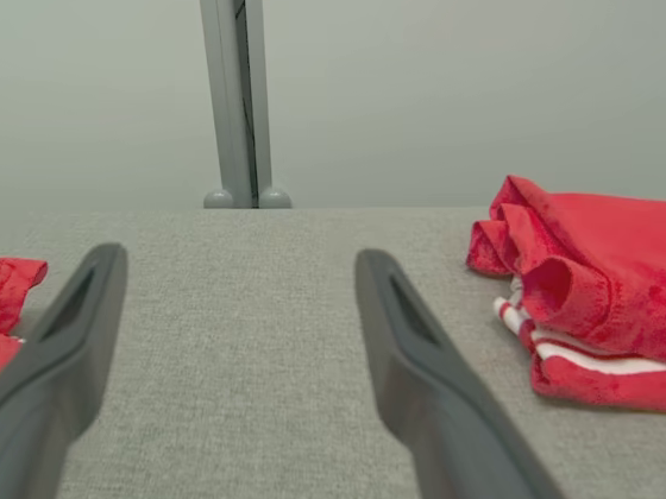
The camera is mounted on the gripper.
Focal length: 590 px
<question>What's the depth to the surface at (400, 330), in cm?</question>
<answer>Along the camera's viewing axis, the surface at (400, 330) is 9 centimeters out.</answer>
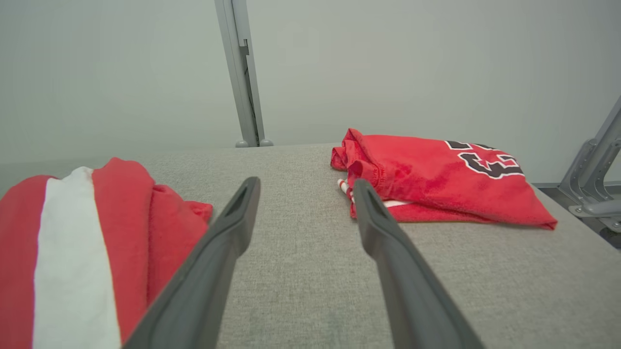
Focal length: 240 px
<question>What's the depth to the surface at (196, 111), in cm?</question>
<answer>Along the camera's viewing axis, the surface at (196, 111) is 64 centimeters out.</answer>
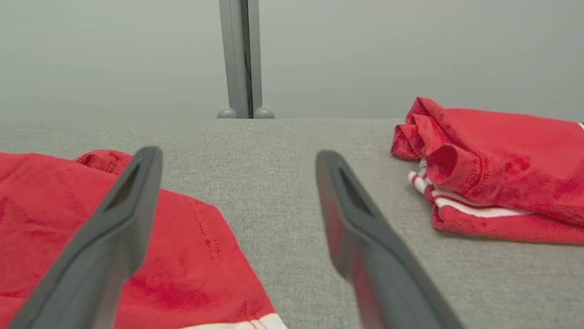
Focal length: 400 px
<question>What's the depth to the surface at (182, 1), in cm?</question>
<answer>Along the camera's viewing axis, the surface at (182, 1) is 63 centimeters out.</answer>
